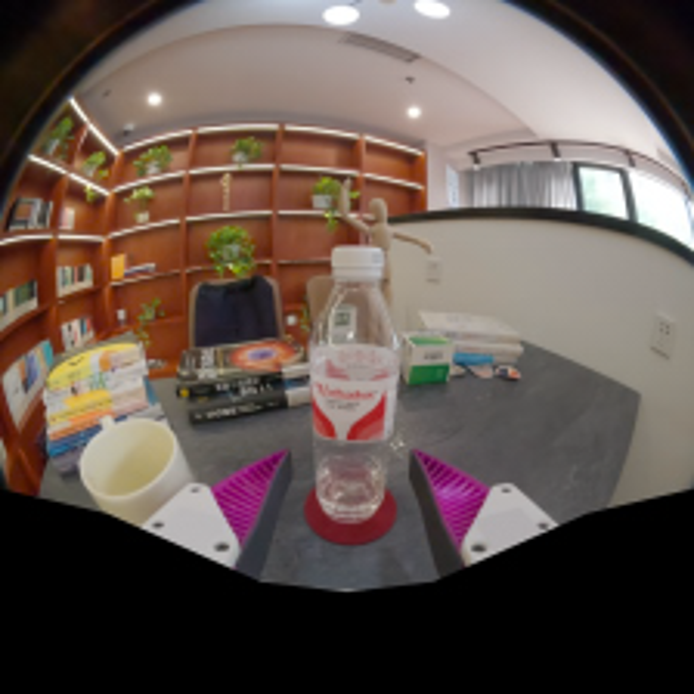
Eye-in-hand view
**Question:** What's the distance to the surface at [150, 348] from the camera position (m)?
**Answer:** 2.02

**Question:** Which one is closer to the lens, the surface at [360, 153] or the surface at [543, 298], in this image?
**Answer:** surface at [543, 298]

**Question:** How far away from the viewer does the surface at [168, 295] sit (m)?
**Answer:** 2.04

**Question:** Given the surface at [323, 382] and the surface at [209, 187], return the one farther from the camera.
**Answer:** surface at [209, 187]

